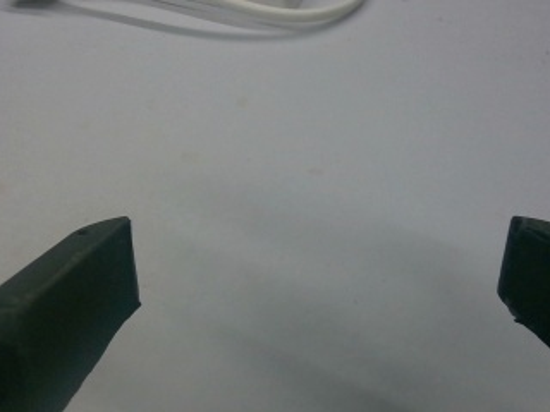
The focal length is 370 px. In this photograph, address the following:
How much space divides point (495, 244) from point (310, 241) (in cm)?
7.4

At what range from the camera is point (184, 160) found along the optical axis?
0.577 feet

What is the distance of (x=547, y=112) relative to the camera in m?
0.18

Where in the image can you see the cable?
[262, 11]

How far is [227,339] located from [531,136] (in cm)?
16.6

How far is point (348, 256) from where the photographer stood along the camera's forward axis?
0.15 metres

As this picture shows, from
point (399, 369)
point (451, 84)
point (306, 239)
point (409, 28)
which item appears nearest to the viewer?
point (399, 369)

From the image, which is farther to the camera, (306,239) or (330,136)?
(330,136)

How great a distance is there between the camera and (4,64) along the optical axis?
0.22m

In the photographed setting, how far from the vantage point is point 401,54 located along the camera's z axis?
209mm

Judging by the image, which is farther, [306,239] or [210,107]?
[210,107]

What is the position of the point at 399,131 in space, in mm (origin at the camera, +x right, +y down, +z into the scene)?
(60, -36, 179)

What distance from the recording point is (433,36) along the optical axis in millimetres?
216

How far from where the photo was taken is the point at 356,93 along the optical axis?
19.4 centimetres

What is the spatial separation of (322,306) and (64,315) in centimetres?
9.1

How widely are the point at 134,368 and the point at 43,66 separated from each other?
186mm

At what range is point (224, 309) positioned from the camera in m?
0.14

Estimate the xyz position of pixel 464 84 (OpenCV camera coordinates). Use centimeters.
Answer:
(10.0, -6.4, 19.4)
